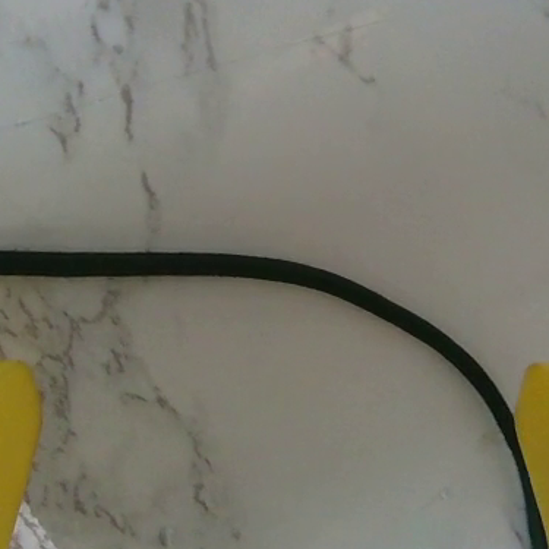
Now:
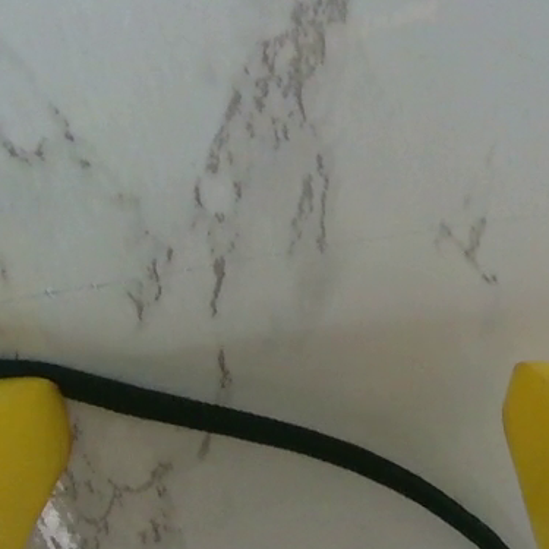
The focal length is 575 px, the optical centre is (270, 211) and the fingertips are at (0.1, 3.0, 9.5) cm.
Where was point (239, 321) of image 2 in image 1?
[154, 142]
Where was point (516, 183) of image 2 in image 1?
out of view
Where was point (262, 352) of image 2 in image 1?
[180, 170]
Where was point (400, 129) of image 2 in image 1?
out of view
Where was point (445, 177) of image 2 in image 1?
out of view
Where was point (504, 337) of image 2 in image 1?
[394, 132]
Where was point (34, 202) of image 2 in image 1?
out of view
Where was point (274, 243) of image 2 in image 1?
[170, 67]
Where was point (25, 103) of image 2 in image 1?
out of view
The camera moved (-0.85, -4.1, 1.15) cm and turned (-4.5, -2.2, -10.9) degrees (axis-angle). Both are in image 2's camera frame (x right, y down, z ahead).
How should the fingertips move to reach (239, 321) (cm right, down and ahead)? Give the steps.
Match in image 1: (154, 142)
Lens distortion: small
Corrected for the turn = (154, 142) rotated by (4.5, 2.2, 10.9) degrees = (195, 78)
Disparity in y = 78 − 321 = -243 px
Pixels from centre = 78 − 211 = -133 px
Depth = (focal length × move down − pixels from centre × move ahead) / disparity = (575 × (-4.1) − (-133) × 1.15) / (-243) = (-2357.5 − (-152.95)) / (-243) = -2204.55 / (-243) = 9.1 cm
Right of the camera = (x − centre x) × depth / focal length = (239 − 270) × 9.1 / 575 = -0.5 cm
Down from the camera = (y − centre y) × depth / focal length = (321 − 211) × 9.1 / 575 = 1.7 cm
From the fingertips = (right, down, depth) − fingertips = (-0.5, 1.7, 9.1) − (0.1, 3.0, 9.5) = (-0.6, -1.3, -0.4) cm
Would closing now pinch that exact spot? maybe
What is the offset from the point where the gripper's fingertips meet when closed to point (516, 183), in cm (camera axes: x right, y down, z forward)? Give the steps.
Match in image 1: out of view, so can't triangulate
Estimated depth ≈ 9.3 cm
Right of the camera = (x − centre x) × depth / focal length = (516 − 270) × 9.3 / 575 = 4.0 cm
Down from the camera = (y − centre y) × depth / focal length = (183 − 211) × 9.3 / 575 = -0.5 cm
From the fingertips = (right, down, depth) − fingertips = (4.0, -0.5, 9.3) − (0.1, 3.0, 9.5) = (3.9, -3.5, -0.2) cm
Would closing now pinch that exact spot? no
